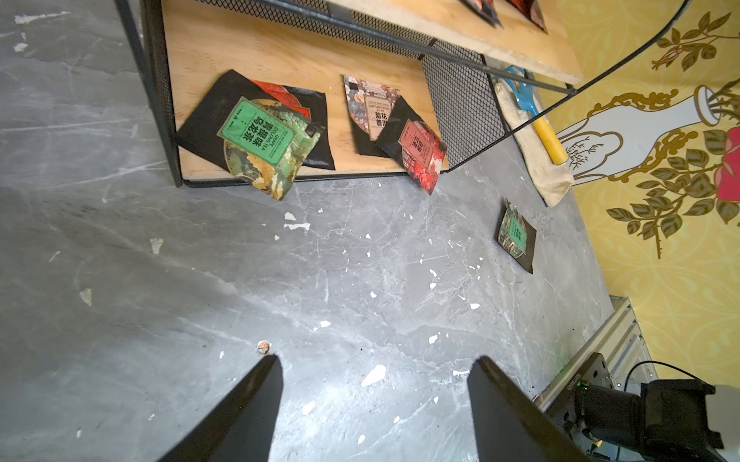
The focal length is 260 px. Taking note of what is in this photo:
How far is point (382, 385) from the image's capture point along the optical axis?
24.2cm

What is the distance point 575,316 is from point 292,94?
534 millimetres

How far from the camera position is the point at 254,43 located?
0.793 feet

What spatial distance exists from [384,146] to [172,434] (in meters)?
0.28

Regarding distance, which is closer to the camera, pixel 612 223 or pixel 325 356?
pixel 325 356

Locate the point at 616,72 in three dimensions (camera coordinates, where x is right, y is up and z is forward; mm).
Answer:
(495, 287, 519)

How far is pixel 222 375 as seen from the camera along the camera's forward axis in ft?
0.60

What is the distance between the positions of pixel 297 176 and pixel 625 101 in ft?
2.19

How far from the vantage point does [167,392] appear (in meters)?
0.17

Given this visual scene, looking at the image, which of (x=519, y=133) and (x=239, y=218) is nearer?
(x=239, y=218)

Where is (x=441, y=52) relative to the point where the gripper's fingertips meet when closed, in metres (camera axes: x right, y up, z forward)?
(0.036, 0.135, 0.040)

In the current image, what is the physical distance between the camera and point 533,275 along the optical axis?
0.41 metres

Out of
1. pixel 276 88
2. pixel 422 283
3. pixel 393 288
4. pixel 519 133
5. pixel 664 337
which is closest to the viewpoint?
pixel 276 88

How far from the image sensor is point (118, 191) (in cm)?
18.0

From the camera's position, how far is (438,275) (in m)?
0.31

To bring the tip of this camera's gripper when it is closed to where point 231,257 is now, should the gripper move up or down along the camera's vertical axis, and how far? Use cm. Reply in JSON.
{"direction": "up", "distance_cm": 2.6}

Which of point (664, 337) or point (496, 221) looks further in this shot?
point (664, 337)

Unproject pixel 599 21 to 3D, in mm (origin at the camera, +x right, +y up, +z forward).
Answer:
(467, 391, 528)

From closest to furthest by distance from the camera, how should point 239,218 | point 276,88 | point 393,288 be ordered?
point 239,218 → point 276,88 → point 393,288

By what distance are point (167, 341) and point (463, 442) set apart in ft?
0.95

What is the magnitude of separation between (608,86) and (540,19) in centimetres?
51.3

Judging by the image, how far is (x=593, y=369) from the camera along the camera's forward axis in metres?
0.41

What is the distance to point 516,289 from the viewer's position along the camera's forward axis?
0.37m

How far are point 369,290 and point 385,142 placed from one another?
14.9 cm

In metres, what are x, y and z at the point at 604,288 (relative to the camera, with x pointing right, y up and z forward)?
(0.471, -0.122, 0.521)

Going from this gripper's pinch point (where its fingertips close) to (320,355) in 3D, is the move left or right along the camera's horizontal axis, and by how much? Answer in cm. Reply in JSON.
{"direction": "left", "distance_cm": 4.3}

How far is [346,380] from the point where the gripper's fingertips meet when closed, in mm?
154
